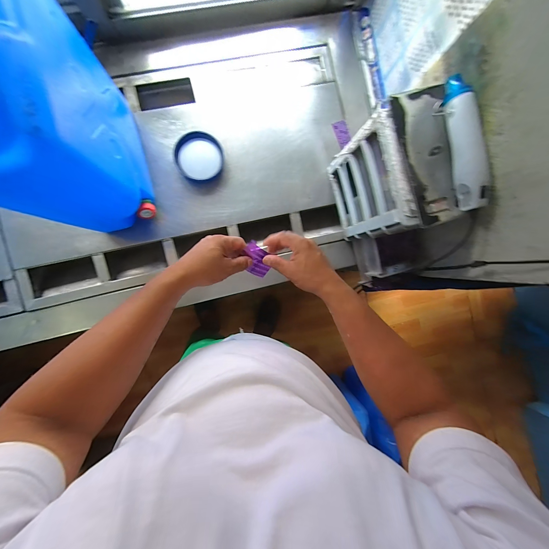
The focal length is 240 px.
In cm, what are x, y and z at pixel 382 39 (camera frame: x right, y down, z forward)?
(27.3, -59.3, 61.6)

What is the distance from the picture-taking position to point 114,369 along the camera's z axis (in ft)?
0.93

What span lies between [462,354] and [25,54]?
5.680 ft

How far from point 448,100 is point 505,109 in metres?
0.08

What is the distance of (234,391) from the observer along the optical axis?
10.13 inches

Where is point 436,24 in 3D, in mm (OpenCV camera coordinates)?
(310, -478, 469)

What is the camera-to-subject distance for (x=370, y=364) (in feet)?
1.12

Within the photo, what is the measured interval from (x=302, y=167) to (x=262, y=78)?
0.817ft

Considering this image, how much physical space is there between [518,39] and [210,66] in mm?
608

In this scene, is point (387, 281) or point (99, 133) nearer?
point (99, 133)

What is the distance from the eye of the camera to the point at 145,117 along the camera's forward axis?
616mm

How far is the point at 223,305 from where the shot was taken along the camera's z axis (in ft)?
3.88

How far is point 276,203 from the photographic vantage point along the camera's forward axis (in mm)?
657

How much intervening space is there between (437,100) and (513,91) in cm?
10.5

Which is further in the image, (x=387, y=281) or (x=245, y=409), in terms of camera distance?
(x=387, y=281)

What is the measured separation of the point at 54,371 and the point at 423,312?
143.7 cm

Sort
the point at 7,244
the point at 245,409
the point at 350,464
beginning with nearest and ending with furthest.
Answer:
the point at 350,464, the point at 245,409, the point at 7,244

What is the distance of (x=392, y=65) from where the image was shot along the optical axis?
0.61 meters

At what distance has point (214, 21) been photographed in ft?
2.06

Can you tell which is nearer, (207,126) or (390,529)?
(390,529)

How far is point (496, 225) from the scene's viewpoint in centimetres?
42.9

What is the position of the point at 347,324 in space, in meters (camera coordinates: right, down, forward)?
(0.106, 0.072, 0.356)

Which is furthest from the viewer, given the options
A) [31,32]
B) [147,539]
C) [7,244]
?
[7,244]
